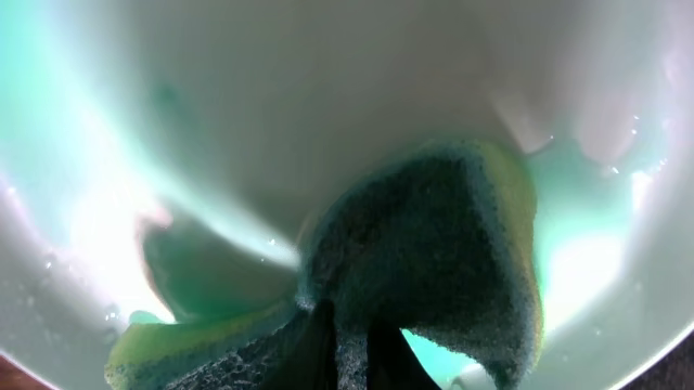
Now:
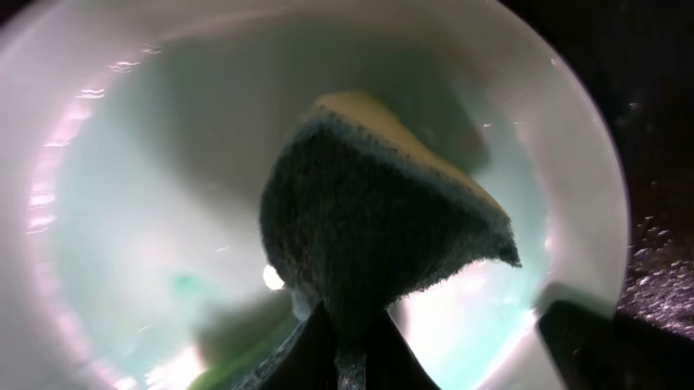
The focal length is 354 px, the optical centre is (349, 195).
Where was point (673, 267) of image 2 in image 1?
out of view
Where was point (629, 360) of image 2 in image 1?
out of view
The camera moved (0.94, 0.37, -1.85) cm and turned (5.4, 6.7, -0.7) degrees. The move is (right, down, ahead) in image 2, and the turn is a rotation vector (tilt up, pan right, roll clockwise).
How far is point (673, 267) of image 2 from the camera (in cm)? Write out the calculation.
In image 1: out of view, so can't triangulate
Estimated depth ~ 12.4 cm
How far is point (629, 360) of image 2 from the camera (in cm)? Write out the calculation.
In image 1: out of view, so can't triangulate
Estimated depth ~ 9.6 cm
